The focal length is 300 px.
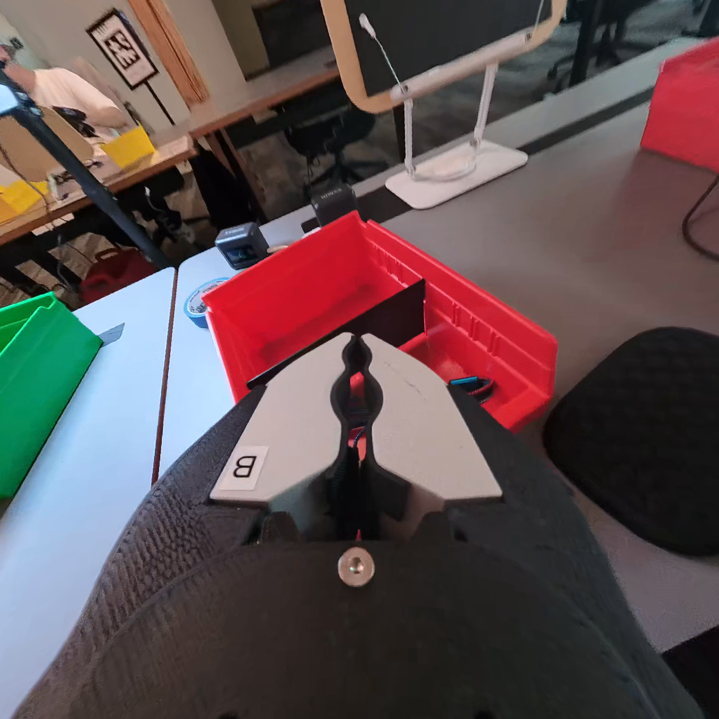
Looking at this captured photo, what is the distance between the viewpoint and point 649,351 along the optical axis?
10.17 inches

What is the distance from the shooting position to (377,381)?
9.7 centimetres

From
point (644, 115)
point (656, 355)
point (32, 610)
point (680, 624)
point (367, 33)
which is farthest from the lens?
point (644, 115)

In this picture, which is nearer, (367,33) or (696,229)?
(696,229)

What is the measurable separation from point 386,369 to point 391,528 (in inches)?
7.52

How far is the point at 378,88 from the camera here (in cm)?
42.9

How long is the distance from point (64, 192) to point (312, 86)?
1.240m

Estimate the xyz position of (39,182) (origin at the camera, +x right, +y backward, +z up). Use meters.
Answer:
(-1.544, -1.456, 0.854)

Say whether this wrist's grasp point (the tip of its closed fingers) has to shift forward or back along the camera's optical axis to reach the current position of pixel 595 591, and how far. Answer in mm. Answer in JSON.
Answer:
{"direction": "back", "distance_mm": 94}

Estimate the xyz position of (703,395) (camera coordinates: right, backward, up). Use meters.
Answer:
(0.261, -0.228, -0.027)

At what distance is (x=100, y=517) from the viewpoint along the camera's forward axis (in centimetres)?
32.2

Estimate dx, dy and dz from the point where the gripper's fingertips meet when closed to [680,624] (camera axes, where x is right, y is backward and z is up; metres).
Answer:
(0.190, -0.035, -0.166)

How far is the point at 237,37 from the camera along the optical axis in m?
4.637

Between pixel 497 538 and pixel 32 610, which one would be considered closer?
pixel 497 538

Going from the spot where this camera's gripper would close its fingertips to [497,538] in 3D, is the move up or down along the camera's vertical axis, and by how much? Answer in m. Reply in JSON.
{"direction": "down", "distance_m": 0.043}

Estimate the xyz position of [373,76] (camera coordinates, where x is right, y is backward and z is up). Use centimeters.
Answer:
(1.9, -42.1, 39.5)

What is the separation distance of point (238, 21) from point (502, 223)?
666.4 cm

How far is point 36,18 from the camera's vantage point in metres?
3.756

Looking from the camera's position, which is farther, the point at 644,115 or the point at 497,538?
the point at 644,115

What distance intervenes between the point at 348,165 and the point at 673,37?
2789 millimetres

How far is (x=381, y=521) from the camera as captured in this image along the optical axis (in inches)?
9.61

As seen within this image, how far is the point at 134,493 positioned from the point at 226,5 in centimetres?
692.6

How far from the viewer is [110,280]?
5.782ft

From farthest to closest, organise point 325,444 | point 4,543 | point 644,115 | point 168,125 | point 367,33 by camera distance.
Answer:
point 168,125
point 644,115
point 367,33
point 4,543
point 325,444

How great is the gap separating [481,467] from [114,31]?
311.3 cm

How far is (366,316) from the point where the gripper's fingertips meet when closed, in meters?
0.151

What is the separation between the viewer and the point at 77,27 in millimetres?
3859
